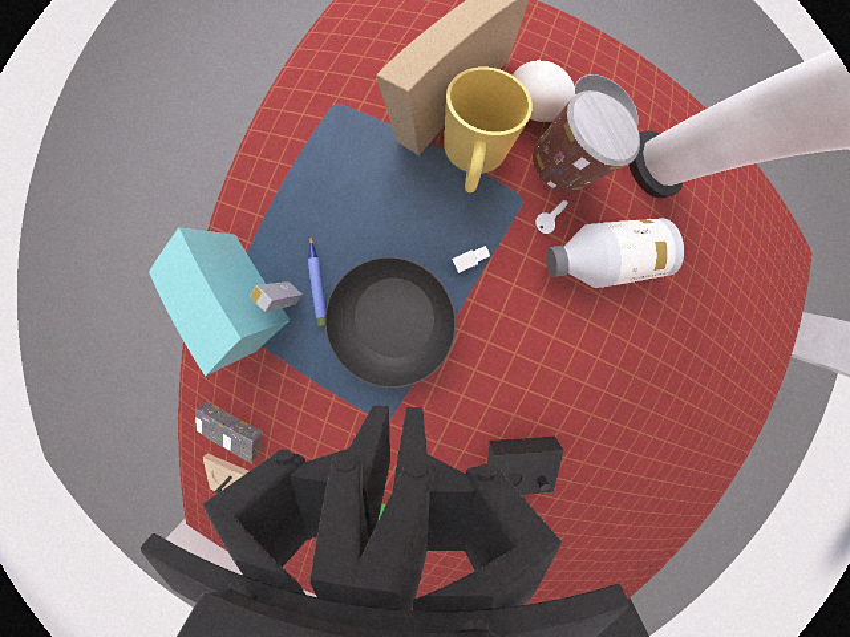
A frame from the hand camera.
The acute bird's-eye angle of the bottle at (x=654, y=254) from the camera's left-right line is 11°.
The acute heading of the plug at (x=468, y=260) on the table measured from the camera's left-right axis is 26°.
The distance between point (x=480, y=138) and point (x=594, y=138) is 3.7 in.
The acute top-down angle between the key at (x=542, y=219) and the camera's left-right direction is 53°.
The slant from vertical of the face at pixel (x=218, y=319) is 89°.
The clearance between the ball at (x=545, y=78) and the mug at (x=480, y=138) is 0.9 in.
